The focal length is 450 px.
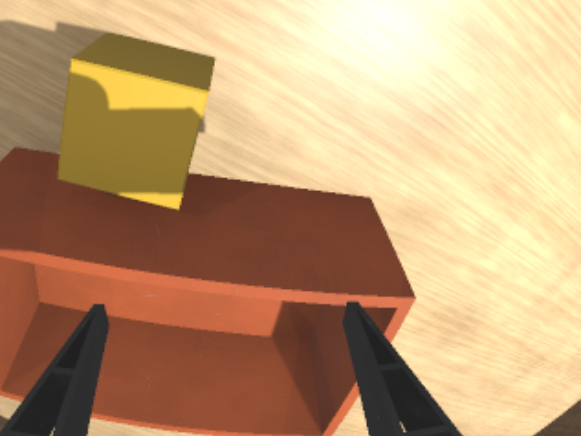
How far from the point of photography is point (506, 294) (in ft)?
1.08

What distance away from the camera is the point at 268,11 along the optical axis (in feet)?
0.64

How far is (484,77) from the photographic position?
22.5cm

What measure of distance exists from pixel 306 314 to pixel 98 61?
0.715ft

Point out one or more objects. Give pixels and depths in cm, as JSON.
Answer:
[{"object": "cube", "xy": [132, 118], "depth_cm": 16.1}, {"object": "bin", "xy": [173, 330], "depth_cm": 29.8}]

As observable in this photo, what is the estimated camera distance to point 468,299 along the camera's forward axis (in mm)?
325

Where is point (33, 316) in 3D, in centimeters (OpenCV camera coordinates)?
(-17.5, 7.4, 27.0)

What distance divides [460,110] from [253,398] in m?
0.21

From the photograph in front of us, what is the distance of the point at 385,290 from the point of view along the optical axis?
192 millimetres

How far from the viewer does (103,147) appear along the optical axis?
0.17m

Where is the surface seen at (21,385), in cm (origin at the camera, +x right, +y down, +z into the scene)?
(-15.8, 10.9, 22.4)

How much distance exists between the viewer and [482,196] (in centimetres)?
27.1

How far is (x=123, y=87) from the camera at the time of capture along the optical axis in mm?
153
